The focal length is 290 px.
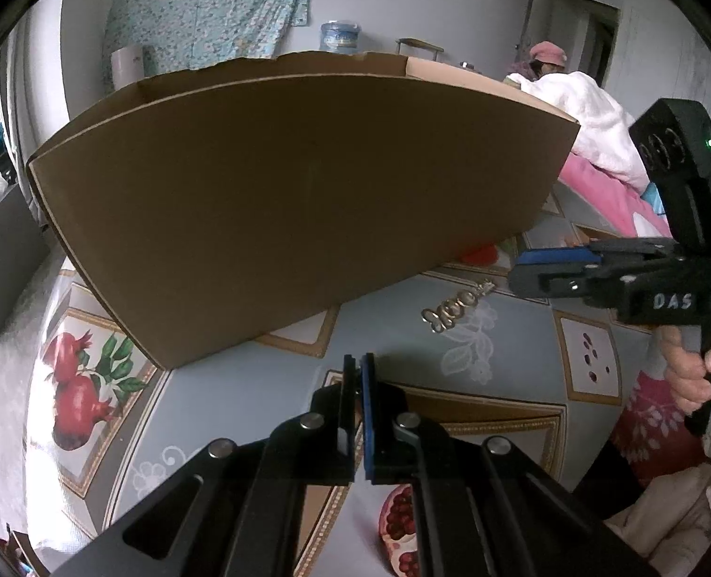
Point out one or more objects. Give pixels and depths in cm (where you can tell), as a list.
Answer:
- gold chain bracelet [452,307]
- tablecloth [503,354]: 14.3 cm
- pink hat [546,57]
- tall cardboard box [305,190]: 8.9 cm

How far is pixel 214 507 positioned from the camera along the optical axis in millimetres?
46

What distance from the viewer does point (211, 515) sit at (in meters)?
0.04

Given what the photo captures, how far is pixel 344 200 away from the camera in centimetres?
10.1

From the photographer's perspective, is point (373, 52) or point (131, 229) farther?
point (373, 52)

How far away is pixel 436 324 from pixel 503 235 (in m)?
0.11

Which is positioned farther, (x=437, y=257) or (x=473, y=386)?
(x=437, y=257)

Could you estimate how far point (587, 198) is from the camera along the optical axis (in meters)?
0.30

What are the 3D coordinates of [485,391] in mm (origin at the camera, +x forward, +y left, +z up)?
(128, -66, -51)

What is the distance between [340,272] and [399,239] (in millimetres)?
33

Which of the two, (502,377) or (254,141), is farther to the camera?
(502,377)

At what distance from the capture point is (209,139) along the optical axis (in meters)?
0.06

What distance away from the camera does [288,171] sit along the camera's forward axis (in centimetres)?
8.0

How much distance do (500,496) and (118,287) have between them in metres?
0.13

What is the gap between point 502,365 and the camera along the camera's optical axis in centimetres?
13.8

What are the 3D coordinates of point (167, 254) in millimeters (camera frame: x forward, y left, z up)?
(78, 60, 11)

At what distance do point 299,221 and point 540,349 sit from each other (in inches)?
6.01

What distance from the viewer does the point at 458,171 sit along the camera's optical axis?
4.65 inches
